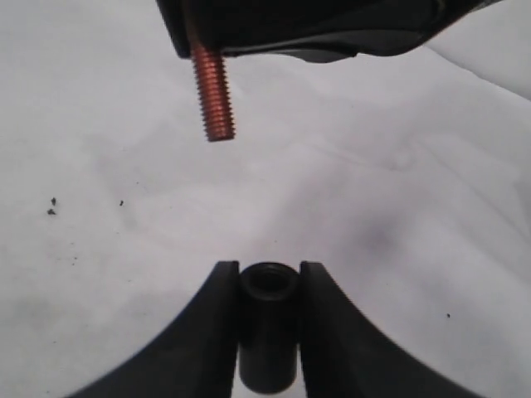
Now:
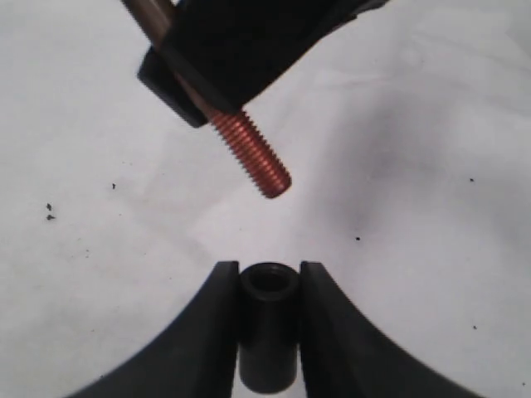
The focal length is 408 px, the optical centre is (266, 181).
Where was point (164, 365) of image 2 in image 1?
on the gripper
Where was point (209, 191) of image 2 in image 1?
[207, 239]
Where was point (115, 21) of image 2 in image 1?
[167, 52]
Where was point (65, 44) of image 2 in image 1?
[115, 57]
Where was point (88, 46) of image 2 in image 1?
[135, 66]
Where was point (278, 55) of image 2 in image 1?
moved
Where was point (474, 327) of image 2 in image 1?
out of view
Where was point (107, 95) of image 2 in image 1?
[139, 117]
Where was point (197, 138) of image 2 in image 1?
[209, 184]
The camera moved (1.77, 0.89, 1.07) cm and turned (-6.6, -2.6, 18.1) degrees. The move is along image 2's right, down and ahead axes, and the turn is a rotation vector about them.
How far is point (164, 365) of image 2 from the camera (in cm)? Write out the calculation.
Same point in image 1: it moves with the camera, so can't triangulate
Estimated depth ~ 6.8 cm
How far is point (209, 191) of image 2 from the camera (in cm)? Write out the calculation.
Same point in image 1: (207, 239)
Lens distortion: small
With the camera's turn undone = (207, 239) rotated by (6.6, 2.6, -18.1) degrees = (239, 204)
Parallax in x = 239 - 209 = 30 px
Pixels from centre = 239 - 266 = -27 px
Depth = (focal length * move right - pixels from centre * move ahead) / parallax = (408 * 1.77 - (-27) * 1.07) / 30 = (722.16 - (-28.89)) / 30 = 751.05 / 30 = 25.0 cm
